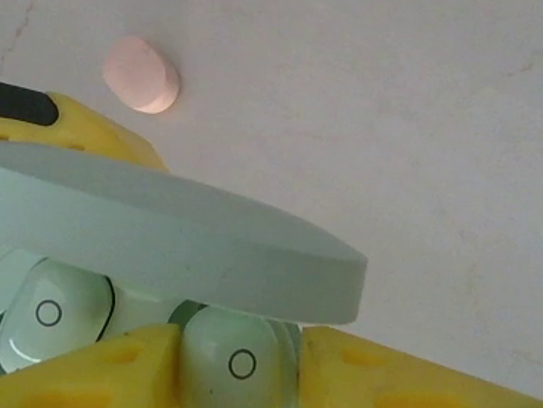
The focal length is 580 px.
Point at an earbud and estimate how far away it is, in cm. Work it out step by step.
Position in the image: (230, 365)
Endpoints: (180, 382), (281, 382)
Span in pixels = 281 - 180 = 101 px
Physical span ≈ 1.5 cm
Depth = focal length · physical span / span in pixels = 580 · 1.5 / 101 = 8.6 cm
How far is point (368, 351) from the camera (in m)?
0.08
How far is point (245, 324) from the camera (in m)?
0.09
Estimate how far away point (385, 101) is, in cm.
34.4
